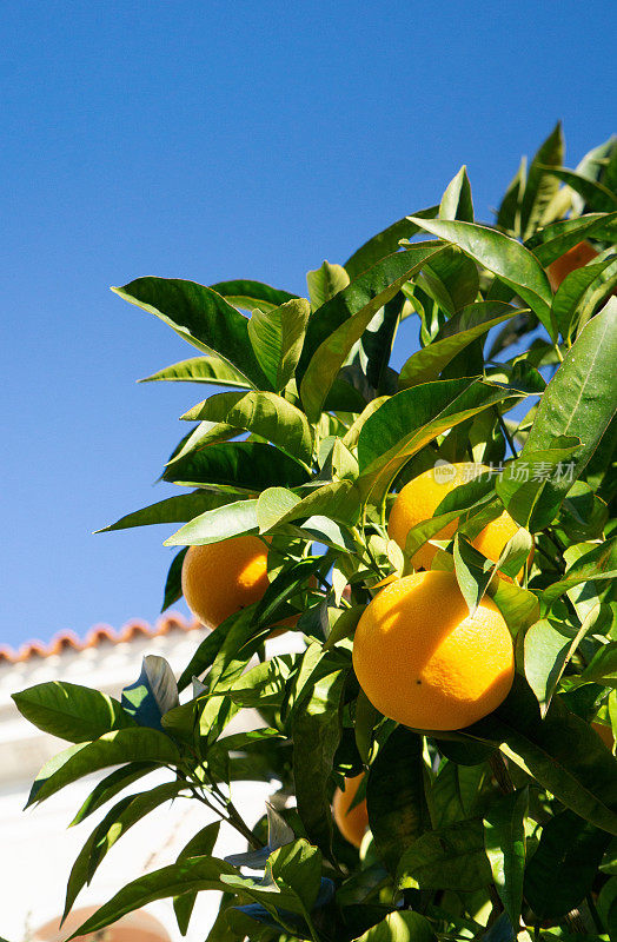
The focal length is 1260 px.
Edge to edge, the yellow-orange citrus fruit @ (432, 654) spans 8 cm.
The green leaf @ (318, 753) appears at a camera distance of 66 cm.
The yellow-orange citrus fruit @ (432, 654) and the green leaf @ (318, 753) are 12 cm apart.
In camera coordinates, the yellow-orange citrus fruit @ (432, 654) has a depth of 58 cm.
